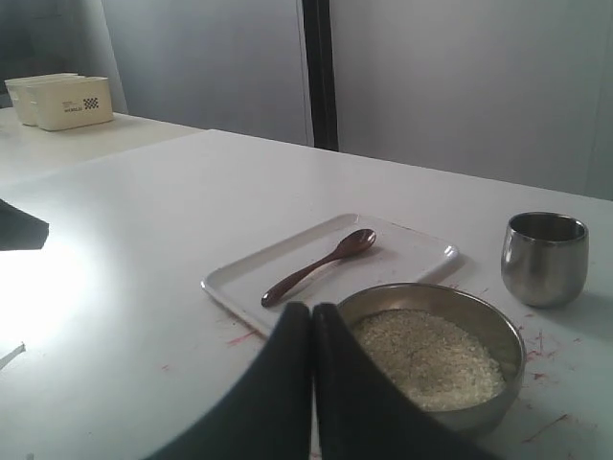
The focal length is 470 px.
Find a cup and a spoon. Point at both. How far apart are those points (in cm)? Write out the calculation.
Cup: at (545, 257), depth ≈ 43.6 cm
Spoon: at (322, 263), depth ≈ 55.1 cm
Difference in the image plane ≈ 20.1 cm
Depth difference = 55.1 - 43.6 = 11.5 cm
Straight-line distance = √(difference in the image plane² + depth difference²) = √(20.1² + 11.5²) = 23.2 cm
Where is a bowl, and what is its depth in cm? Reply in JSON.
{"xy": [498, 332], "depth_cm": 34.3}
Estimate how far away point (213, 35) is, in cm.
174.7
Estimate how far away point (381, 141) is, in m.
1.463
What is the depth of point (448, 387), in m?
0.324
